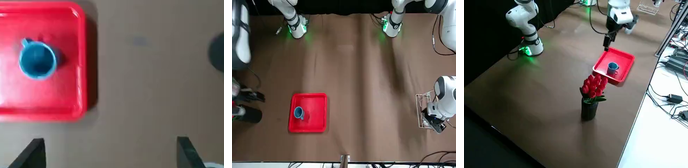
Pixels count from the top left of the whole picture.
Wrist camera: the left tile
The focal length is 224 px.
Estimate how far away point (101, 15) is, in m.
0.51
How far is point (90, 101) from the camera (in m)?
0.53
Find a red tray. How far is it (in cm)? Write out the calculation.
Position in the image: (3, 32)
Endpoints: (17, 1), (18, 120)
Size in the image = √((18 − 17)² + (120 − 1)²) = 119 px
Real size ≈ 26.4 cm
Distance from the camera = focal length × real size ÷ size in the image = 224 × 26.4 ÷ 119 = 49.7 cm
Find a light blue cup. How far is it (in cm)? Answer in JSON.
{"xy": [37, 61], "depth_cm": 50.7}
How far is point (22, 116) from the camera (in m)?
0.51
